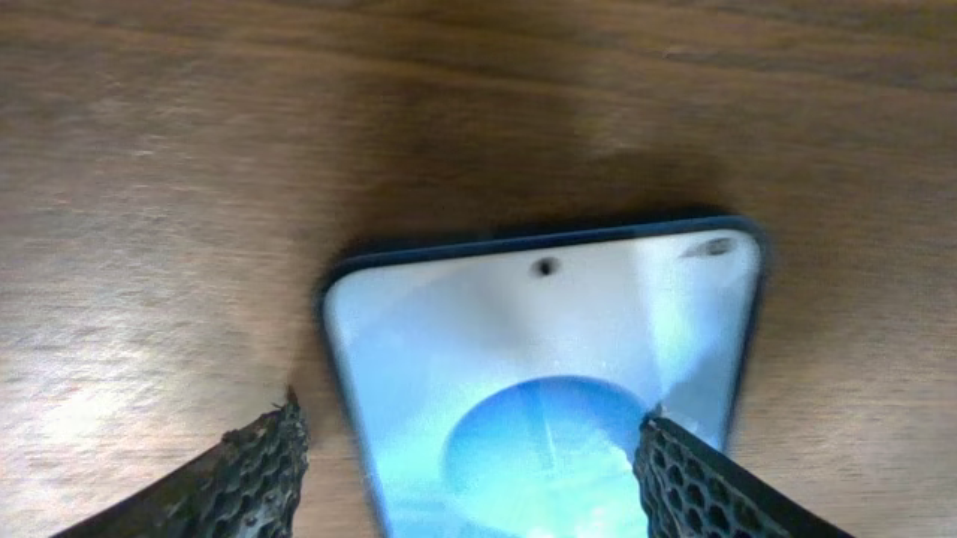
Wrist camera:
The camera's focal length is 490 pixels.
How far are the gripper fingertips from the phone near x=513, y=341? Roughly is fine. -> around 2 cm
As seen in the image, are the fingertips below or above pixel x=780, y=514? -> above
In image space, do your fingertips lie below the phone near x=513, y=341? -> yes
